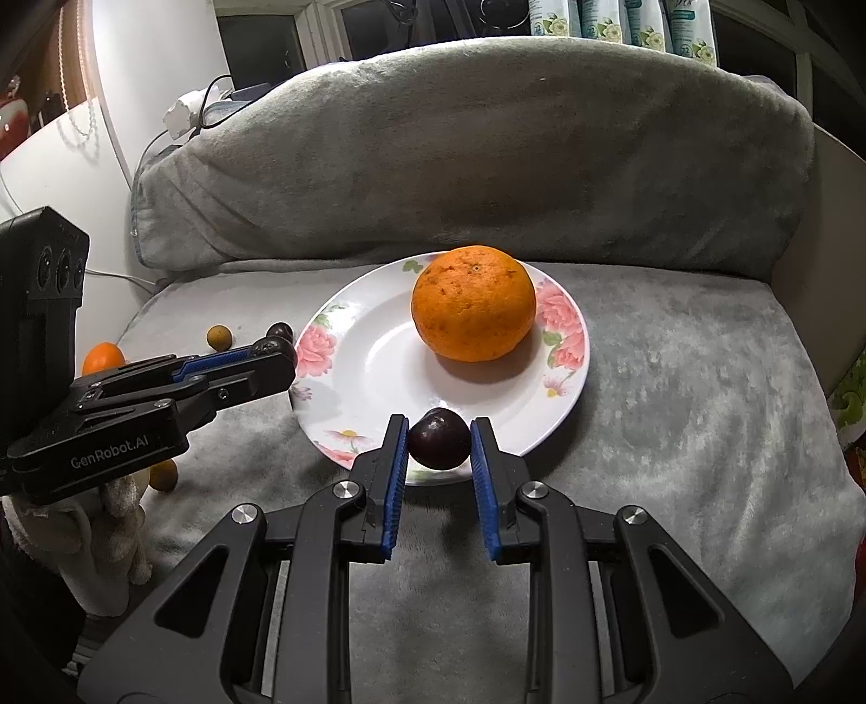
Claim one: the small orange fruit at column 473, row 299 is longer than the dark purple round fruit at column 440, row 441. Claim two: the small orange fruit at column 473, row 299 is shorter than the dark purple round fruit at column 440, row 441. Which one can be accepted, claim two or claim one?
Claim one
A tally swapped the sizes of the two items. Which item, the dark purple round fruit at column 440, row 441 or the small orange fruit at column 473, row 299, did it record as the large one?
The dark purple round fruit
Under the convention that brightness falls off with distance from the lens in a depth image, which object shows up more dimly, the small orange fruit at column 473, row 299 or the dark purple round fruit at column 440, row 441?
The small orange fruit
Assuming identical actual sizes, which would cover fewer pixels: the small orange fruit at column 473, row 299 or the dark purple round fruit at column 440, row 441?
The small orange fruit
